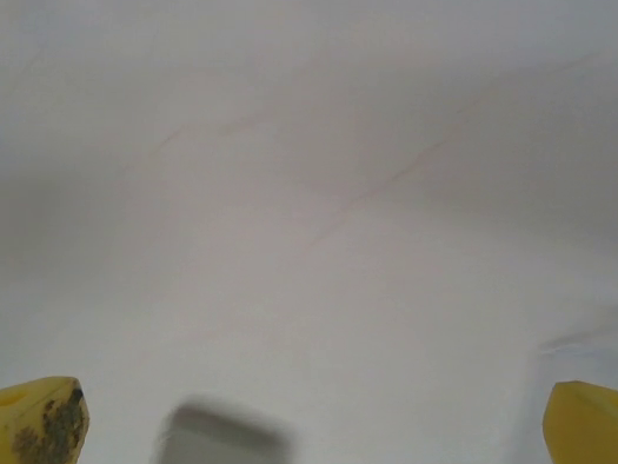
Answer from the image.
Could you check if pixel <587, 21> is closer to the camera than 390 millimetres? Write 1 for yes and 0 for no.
1

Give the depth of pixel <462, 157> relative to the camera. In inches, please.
11.7 inches.

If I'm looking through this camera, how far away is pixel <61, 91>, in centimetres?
I'd estimate 43.6 centimetres.

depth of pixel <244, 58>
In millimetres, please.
It's about 377 millimetres away.

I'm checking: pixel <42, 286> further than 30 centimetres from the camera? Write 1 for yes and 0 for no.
1

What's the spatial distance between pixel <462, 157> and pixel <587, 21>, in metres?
approx 0.119 metres

